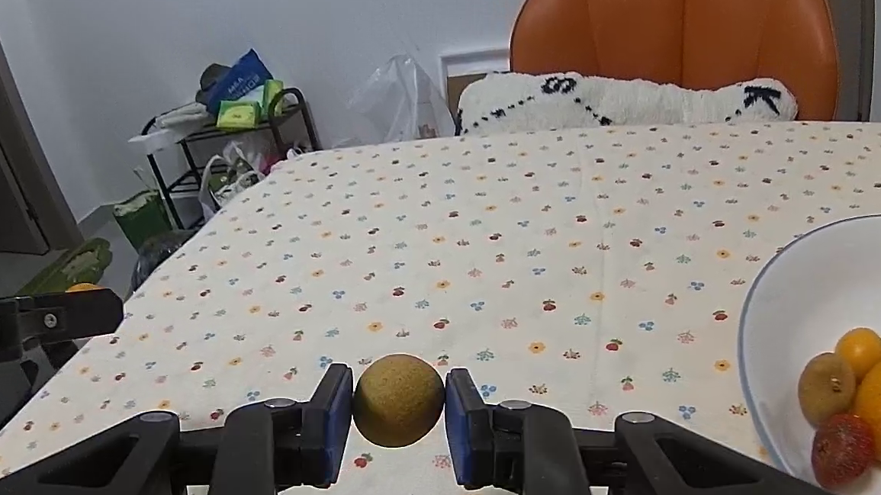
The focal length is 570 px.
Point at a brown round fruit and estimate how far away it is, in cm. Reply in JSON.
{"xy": [398, 400], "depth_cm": 12.6}
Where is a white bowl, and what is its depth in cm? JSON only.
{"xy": [768, 297], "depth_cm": 19.7}
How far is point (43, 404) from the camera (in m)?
0.299
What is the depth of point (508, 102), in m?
0.745
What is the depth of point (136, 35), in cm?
197.4
